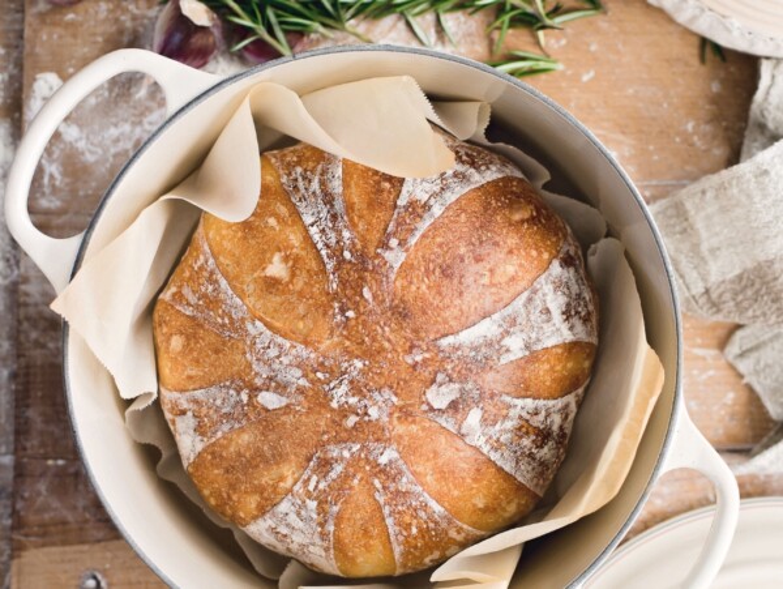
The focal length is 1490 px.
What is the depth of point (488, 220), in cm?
67.1
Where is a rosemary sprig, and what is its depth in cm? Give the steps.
Position in the image: (526, 64)
Opposite edges: (490, 63), (561, 64)
Apparent size = sqrt((561 - 490)^2 + (64 - 63)^2) = 71 px
Real size: about 3.6 cm
Distance from the camera = focal length * real size / apparent size = 1490 * 3.6 / 71 = 75.5 cm
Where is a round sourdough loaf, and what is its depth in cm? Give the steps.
Position in the image: (377, 357)
Opposite edges: (182, 455), (581, 255)
Apparent size = sqrt((581 - 182)^2 + (455 - 255)^2) = 446 px
Real size: about 20.1 cm
Distance from the camera = focal length * real size / apparent size = 1490 * 20.1 / 446 = 67.2 cm
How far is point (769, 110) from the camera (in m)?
0.730
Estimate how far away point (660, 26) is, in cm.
74.7
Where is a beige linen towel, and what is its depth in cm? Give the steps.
Position in the image: (741, 255)
Opposite edges: (749, 470), (761, 63)
Apparent size = sqrt((761 - 749)^2 + (470 - 63)^2) = 407 px
Real size: about 20.1 cm
Distance from the camera = focal length * real size / apparent size = 1490 * 20.1 / 407 = 73.6 cm
